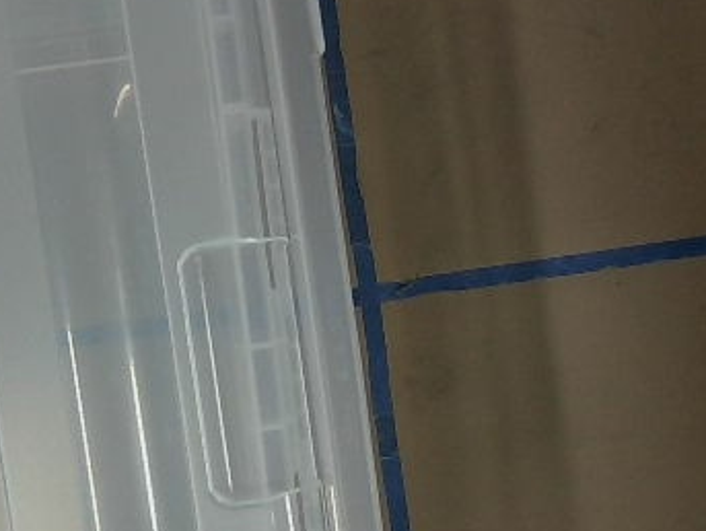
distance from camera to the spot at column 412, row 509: 19.3 inches.
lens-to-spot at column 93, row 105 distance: 18.3 inches.
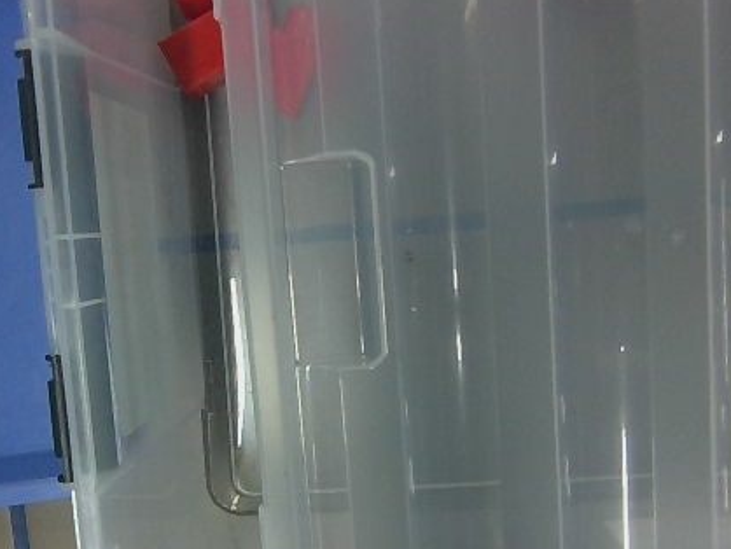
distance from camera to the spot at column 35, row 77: 11.9 inches.
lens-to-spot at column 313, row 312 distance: 18.9 inches.
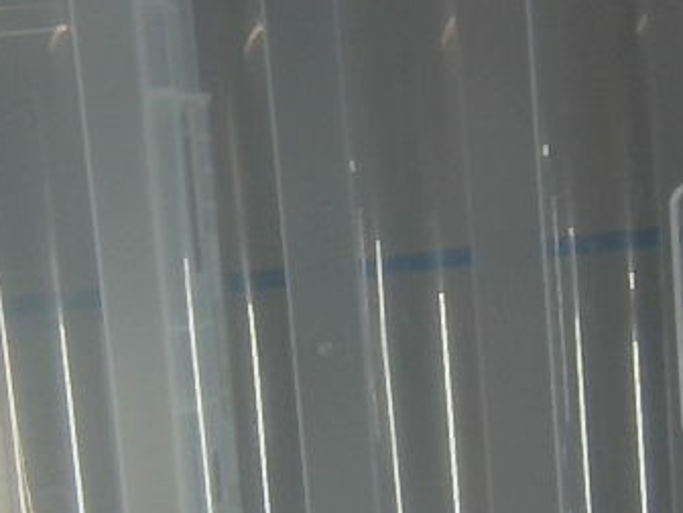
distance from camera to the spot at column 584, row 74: 19.2 inches.
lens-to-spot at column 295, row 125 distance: 19.3 inches.
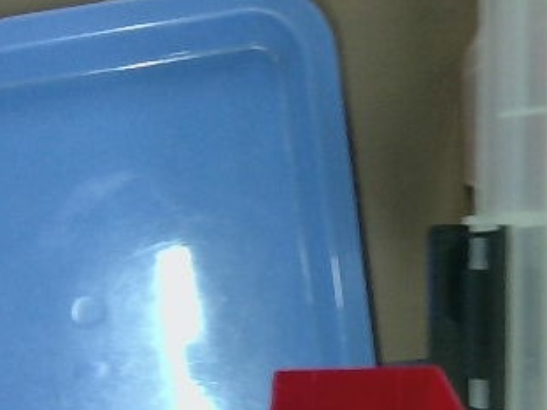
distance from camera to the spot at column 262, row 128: 14.8 inches.
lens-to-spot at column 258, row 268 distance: 15.0 inches.
